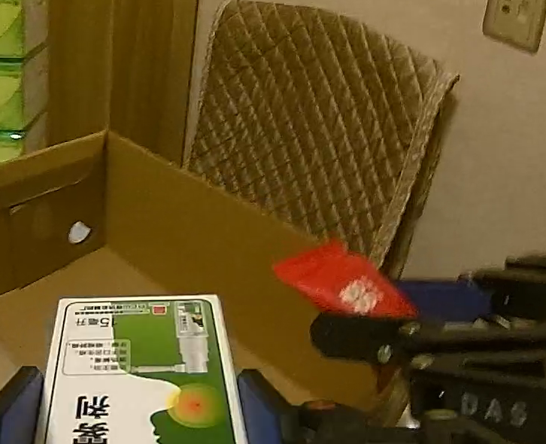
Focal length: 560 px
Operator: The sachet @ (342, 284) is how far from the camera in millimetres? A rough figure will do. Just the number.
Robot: 224
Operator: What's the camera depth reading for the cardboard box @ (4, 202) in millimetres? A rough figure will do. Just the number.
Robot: 417
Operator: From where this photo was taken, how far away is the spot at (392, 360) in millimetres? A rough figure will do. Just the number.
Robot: 186
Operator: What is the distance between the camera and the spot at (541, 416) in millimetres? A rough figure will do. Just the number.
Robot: 127
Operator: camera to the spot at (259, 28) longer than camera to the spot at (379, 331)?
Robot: Yes
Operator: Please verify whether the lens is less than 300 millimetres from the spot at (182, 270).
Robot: No
